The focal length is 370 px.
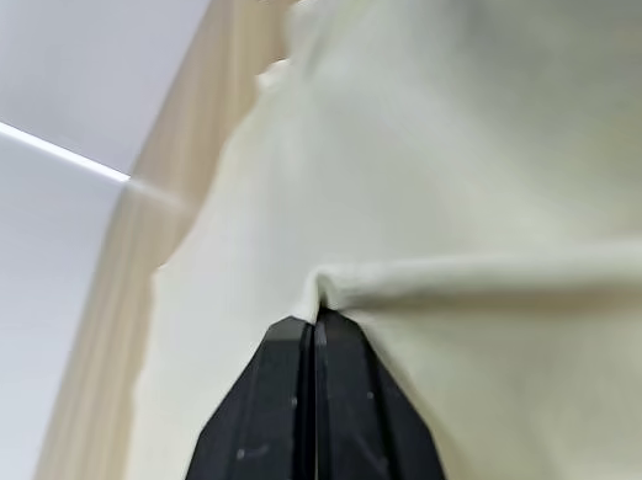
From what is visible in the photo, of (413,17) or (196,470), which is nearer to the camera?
(196,470)

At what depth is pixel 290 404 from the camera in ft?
0.200

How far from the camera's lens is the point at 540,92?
11.6 cm

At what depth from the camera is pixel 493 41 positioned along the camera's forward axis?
0.445ft

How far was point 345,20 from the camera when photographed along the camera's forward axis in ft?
0.800

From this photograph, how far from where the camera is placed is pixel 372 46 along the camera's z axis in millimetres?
197

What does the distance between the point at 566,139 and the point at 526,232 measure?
27 millimetres

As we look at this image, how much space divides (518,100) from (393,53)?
78 millimetres

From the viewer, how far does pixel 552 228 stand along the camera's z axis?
0.324ft

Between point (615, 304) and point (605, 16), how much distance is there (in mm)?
79

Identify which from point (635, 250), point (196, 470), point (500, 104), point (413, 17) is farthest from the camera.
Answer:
point (413, 17)

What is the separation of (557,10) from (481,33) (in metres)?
0.026

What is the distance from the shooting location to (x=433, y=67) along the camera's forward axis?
0.156m

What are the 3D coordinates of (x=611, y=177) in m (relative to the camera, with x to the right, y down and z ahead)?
(0.070, -0.015, 0.095)

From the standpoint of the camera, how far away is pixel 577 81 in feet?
0.356

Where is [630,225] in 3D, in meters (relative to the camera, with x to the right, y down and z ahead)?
(0.069, -0.003, 0.087)

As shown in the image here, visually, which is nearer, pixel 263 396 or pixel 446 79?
pixel 263 396

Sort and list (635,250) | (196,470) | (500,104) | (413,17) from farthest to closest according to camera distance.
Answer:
(413,17) > (500,104) > (635,250) > (196,470)

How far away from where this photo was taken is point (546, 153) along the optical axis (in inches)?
4.26

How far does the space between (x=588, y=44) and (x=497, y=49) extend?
29mm

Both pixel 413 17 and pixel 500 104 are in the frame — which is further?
pixel 413 17

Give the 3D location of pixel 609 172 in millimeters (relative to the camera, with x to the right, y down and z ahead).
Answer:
(70, -16, 96)
